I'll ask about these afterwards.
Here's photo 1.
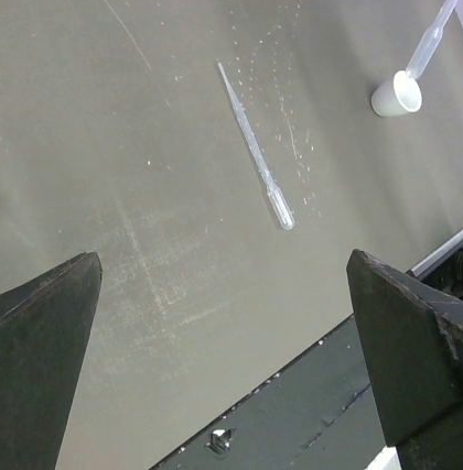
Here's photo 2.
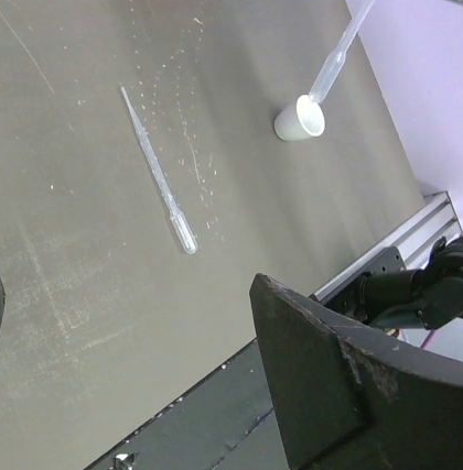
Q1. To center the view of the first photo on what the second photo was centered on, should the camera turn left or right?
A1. Right

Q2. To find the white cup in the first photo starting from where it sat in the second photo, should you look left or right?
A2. Right

